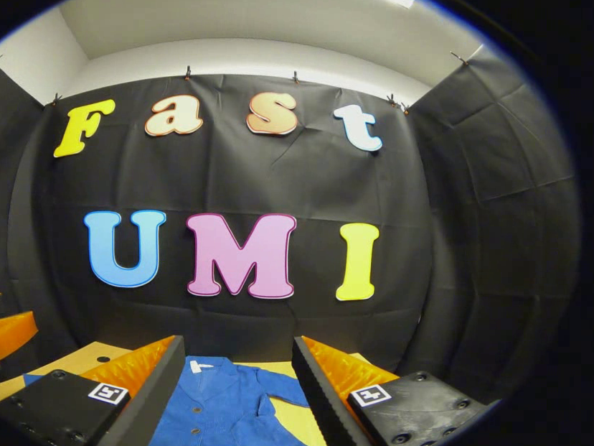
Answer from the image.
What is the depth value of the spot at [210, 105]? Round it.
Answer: 78cm
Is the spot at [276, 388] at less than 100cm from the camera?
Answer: Yes
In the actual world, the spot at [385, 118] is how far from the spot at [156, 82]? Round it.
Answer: 116cm
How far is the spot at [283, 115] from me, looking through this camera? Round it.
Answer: 88cm
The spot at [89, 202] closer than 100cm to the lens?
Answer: Yes
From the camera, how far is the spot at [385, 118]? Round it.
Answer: 105cm
